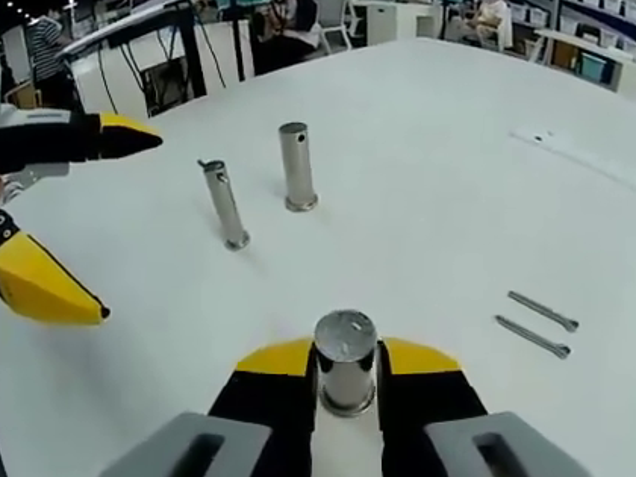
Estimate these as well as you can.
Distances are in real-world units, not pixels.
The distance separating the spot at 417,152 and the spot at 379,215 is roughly 10.6 cm.
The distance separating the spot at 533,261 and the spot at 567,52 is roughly 485.5 cm.
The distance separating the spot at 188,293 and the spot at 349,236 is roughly 11.3 cm.
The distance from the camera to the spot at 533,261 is 18.5 cm.
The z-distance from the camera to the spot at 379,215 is 23.2 cm.
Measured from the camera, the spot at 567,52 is 282.1 cm away.
